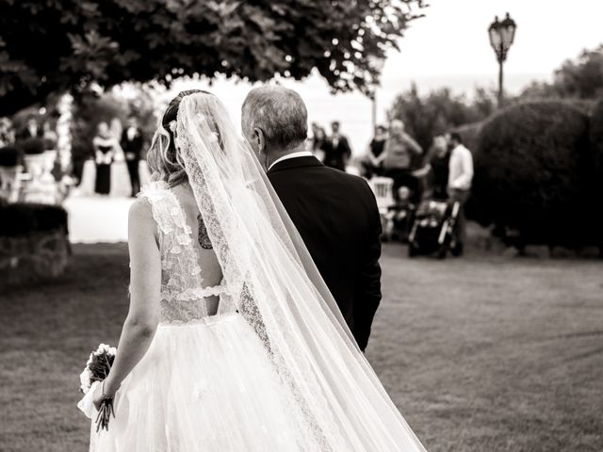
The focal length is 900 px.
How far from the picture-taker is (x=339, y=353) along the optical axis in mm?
3525

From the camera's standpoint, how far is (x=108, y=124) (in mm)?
43969

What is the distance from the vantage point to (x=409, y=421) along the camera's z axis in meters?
6.12

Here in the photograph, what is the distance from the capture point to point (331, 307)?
142 inches

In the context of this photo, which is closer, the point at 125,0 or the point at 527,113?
the point at 125,0

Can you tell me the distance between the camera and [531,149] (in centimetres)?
1475

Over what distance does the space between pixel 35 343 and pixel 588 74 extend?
32.9 meters

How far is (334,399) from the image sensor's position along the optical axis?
3.45 meters

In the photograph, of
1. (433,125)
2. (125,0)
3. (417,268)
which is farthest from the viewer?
(433,125)

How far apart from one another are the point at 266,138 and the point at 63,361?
4770 millimetres

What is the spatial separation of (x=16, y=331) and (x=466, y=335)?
4457mm

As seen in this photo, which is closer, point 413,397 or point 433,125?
point 413,397

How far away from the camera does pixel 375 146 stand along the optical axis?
18484 mm

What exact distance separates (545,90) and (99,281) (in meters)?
28.5

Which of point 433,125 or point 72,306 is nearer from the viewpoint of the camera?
point 72,306

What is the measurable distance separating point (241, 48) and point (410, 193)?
8466mm

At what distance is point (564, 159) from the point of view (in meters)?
14.5

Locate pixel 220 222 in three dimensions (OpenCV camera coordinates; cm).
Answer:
(-30, -1, 334)

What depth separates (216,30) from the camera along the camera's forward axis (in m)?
9.25

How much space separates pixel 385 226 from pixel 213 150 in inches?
570

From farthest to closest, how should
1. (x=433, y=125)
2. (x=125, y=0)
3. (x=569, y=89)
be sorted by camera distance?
(x=569, y=89)
(x=433, y=125)
(x=125, y=0)

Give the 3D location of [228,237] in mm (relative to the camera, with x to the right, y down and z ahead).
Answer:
(-269, 43, 3334)

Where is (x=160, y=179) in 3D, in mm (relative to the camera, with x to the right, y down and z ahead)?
(-535, -177, 3438)
